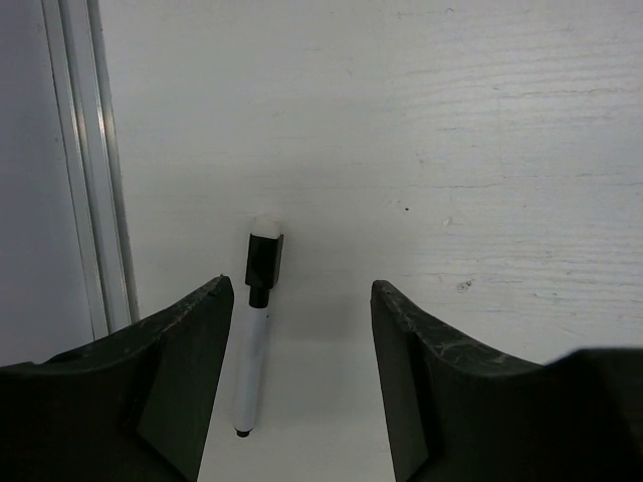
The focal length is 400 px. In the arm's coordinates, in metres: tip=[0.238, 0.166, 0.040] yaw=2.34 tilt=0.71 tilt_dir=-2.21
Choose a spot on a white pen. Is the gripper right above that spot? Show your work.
White pen: at (249, 372)
Going straight down, the gripper lands at: (311, 270)
Offset right in the image: about -0.030 m
Offset up in the image: about -0.051 m
Image right, in the arm's axes = (cos(yaw), sin(yaw)) = (cos(2.34), sin(2.34)) = (-0.696, 0.718)
Image up, in the arm's axes = (-sin(yaw), cos(yaw)) = (-0.718, -0.696)
Move = offset right * image right + offset up * image up = -0.030 * (-0.696, 0.718) + (-0.051) * (-0.718, -0.696) = (0.057, 0.014) m
Target = tip + move = (0.238, 0.166) + (0.057, 0.014) = (0.295, 0.180) m
Length of the move = sqrt(0.057^2 + 0.014^2) = 0.059 m
Lined up (within 0.02 m)? 0.059 >= 0.02, so no
